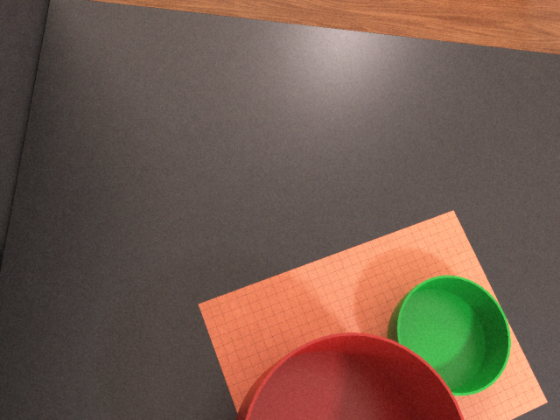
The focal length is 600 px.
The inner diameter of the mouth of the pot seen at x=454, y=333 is 13 centimetres.
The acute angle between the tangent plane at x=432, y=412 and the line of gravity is 1°.
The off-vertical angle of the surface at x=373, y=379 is 90°.
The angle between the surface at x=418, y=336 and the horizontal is 0°.
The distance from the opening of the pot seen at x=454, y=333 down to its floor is 5 centimetres.
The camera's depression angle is 70°.
